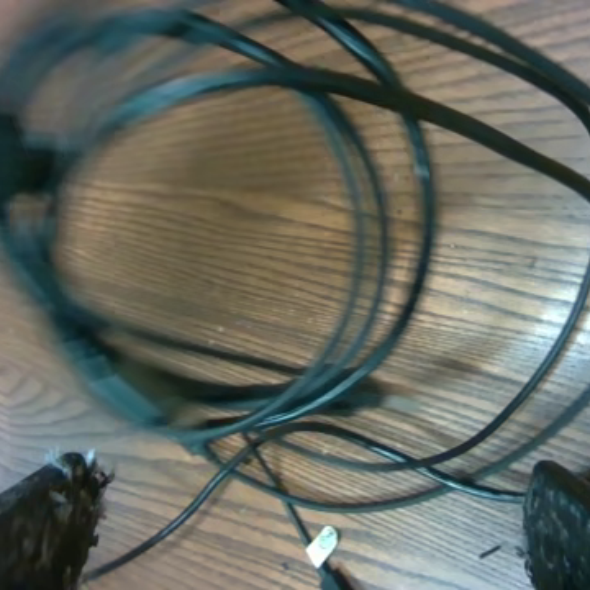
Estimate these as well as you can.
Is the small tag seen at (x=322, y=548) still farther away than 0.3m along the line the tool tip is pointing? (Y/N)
N.
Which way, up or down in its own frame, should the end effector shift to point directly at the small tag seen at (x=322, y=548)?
Down.
